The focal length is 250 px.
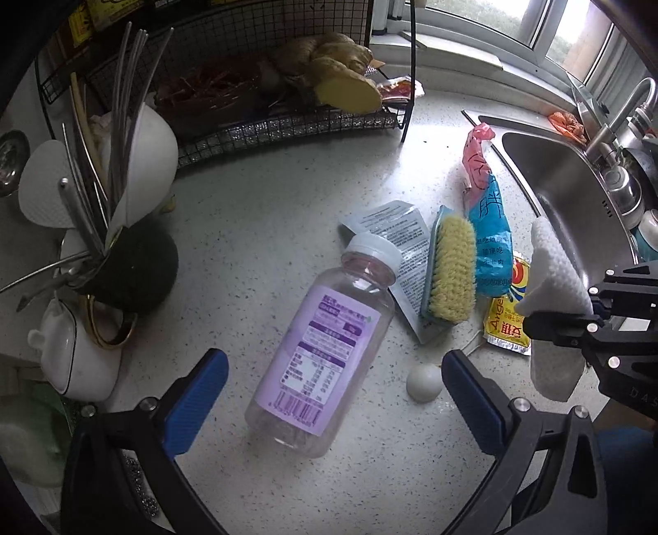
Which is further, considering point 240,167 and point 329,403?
point 240,167

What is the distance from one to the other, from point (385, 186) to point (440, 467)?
28.8cm

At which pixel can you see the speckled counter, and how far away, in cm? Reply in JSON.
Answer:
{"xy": [255, 230], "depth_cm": 23.3}

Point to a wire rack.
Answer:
(287, 119)

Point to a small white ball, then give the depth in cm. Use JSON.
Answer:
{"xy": [424, 381], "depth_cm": 18.3}

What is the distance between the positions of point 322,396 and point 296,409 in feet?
0.052

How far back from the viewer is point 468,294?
183 millimetres

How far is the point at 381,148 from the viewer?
0.897 ft

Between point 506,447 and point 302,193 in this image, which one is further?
point 302,193

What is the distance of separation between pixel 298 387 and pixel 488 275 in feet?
0.599

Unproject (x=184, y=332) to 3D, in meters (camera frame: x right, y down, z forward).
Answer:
(-0.137, 0.052, 0.198)

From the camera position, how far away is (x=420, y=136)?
285mm

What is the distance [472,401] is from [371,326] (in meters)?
0.072

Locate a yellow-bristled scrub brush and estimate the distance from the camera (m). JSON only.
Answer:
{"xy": [450, 271], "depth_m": 0.189}

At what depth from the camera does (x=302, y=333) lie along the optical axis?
0.135 m

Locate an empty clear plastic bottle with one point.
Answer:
[324, 345]

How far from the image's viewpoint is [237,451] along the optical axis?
0.542ft

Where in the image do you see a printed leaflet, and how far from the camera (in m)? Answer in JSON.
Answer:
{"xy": [394, 234], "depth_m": 0.217}

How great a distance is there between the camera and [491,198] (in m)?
0.205

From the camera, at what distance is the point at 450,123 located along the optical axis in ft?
0.990

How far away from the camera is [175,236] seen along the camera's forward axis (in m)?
0.229

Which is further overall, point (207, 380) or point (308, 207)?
point (308, 207)

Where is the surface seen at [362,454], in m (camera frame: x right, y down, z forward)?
(0.026, 0.149, 0.169)
